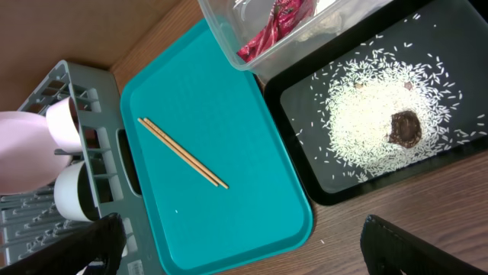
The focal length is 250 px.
Operator: How far is the red wrapper in front of your fingers, counting only the gripper's forward direction (cm)? Return JSON.
Robot: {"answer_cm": 28.1}
Operator: fingers to the black tray at (436, 11) how far
(Unit: cm) Return JSON.
Robot: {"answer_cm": 35.7}
Operator: left or right for the teal tray at (223, 228)
Return JSON.
Robot: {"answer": "left"}
Operator: From the jaws, how far left or right is the red wrapper (cm)? Return JSON. Use signs: + is right.
Robot: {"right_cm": 4.6}
Operator: Along the gripper's axis, how far is the teal tray at (223, 228) ahead of the jaws (cm)? Return JSON.
Robot: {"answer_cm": 23.9}
